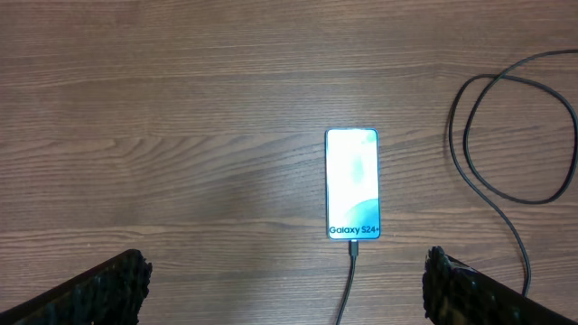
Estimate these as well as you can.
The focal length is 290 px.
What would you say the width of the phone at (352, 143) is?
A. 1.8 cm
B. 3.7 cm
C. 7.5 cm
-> C. 7.5 cm
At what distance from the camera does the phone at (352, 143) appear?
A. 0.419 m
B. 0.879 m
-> A. 0.419 m
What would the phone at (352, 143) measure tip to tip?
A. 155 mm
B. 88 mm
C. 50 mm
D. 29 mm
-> A. 155 mm
